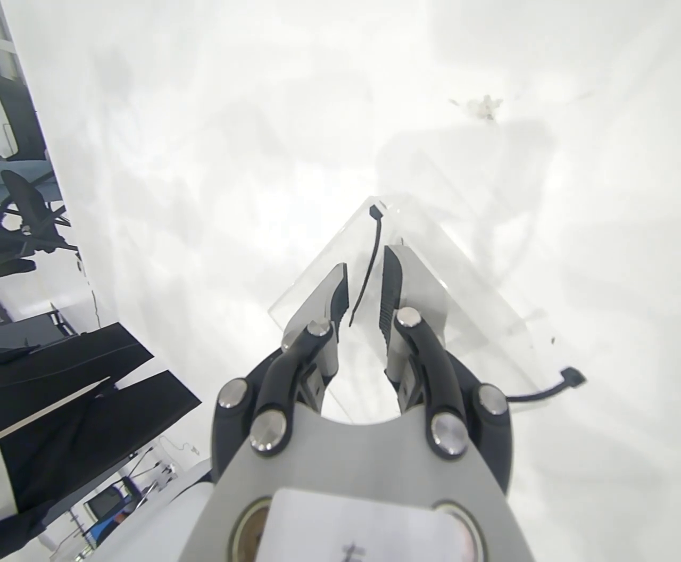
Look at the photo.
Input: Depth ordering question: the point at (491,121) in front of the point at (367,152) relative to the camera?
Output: Yes
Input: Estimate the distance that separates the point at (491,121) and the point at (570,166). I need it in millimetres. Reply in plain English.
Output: Straight-line distance, the point at (491,121) to the point at (570,166): 36 mm.
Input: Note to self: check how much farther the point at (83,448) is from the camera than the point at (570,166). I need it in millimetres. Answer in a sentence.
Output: The point at (83,448) is more remote from the camera than the point at (570,166) by 463 mm.
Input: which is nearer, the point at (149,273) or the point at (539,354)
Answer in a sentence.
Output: Weighing the point at (149,273) against the point at (539,354) for camera distance, the nearer is the point at (539,354).
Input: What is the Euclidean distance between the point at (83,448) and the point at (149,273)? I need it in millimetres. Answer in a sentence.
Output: The distance from the point at (83,448) to the point at (149,273) is 641 mm.
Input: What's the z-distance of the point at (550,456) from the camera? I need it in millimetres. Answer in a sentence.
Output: The point at (550,456) appears at a camera distance of 130 mm.
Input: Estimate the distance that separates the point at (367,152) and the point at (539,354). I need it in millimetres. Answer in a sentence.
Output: The distance from the point at (367,152) to the point at (539,354) is 135 mm.
